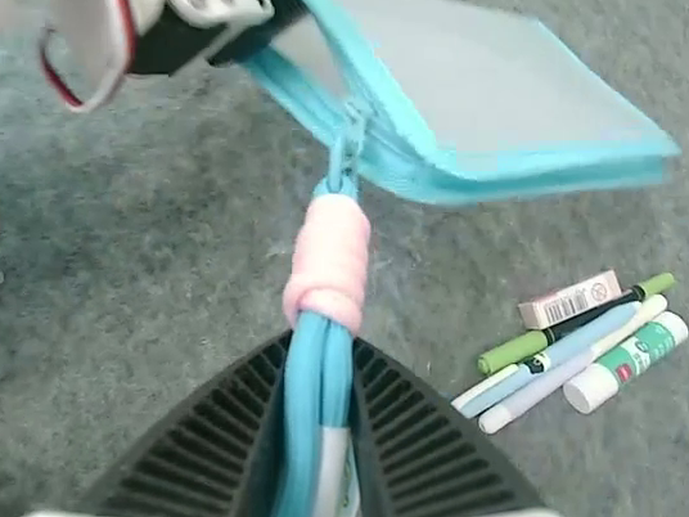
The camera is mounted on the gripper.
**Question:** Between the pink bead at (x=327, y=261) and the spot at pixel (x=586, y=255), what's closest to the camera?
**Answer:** pink bead at (x=327, y=261)

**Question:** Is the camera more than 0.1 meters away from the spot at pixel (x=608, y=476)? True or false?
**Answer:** true

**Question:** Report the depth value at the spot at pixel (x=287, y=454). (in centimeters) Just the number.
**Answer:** 11.2

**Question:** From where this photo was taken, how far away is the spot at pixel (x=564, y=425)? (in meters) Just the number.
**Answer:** 0.319

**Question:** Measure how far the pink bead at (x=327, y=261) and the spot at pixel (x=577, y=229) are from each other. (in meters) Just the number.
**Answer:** 0.268

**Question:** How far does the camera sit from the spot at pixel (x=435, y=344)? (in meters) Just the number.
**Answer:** 0.313

